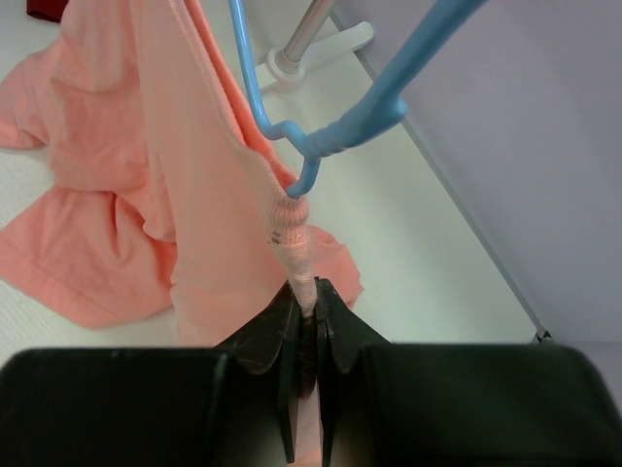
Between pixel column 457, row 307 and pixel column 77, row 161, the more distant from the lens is pixel column 457, row 307.
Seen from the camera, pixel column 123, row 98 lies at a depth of 12.2 inches.
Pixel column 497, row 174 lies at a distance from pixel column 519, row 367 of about 25.3 inches.
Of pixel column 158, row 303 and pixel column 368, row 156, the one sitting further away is pixel column 368, row 156.
